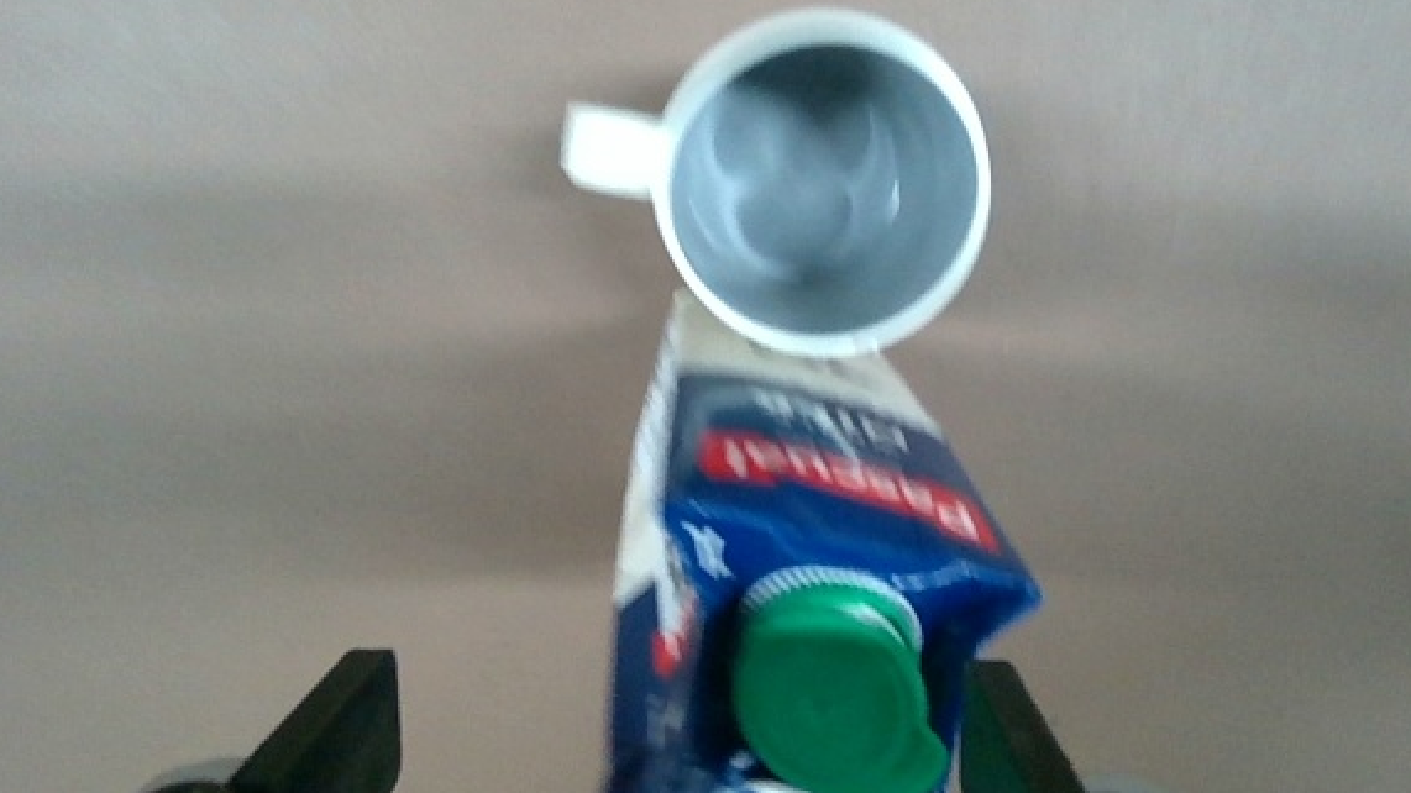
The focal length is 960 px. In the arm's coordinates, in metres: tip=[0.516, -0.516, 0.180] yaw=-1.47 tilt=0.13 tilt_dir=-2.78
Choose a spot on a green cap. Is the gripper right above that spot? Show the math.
Green cap: pixel (829, 690)
Where the gripper would land: (681, 711)
Gap right in the image ≈ 0.025 m
Gap up in the image ≈ 0.008 m
Image right, in the arm's axes = (cos(yaw), sin(yaw)) = (cos(-1.47), sin(-1.47)) = (0.101, -0.995)
Image up, in the arm's axes = (-sin(yaw), cos(yaw)) = (0.995, 0.101)
Move = gap right × image right + gap up × image up = 0.025 × (0.101, -0.995) + 0.008 × (0.995, 0.101) = (0.010, -0.024) m
Goal = tip + move = (0.516, -0.516) + (0.010, -0.024) = (0.526, -0.540) m
Distance to move = √(0.010² + (-0.024)²) = 0.026 m
Lined up (within 0.02 m)? 0.026 ≥ 0.02, so no
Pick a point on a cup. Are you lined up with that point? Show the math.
Cup: pixel (814, 166)
Where the gripper would land: (681, 711)
Gap right in the image ≈ 0.043 m
Gap up in the image ≈ 0.087 m
Image right, in the arm's axes = (cos(yaw), sin(yaw)) = (cos(-1.47), sin(-1.47)) = (0.101, -0.995)
Image up, in the arm's axes = (-sin(yaw), cos(yaw)) = (0.995, 0.101)
Move = gap right × image right + gap up × image up = 0.043 × (0.101, -0.995) + 0.087 × (0.995, 0.101) = (0.091, -0.034) m
Goal = tip + move = (0.516, -0.516) + (0.091, -0.034) = (0.607, -0.550) m
Distance to move = √(0.091² + (-0.034)²) = 0.097 m
Lined up (within 0.02 m)? 0.097 ≥ 0.02, so no
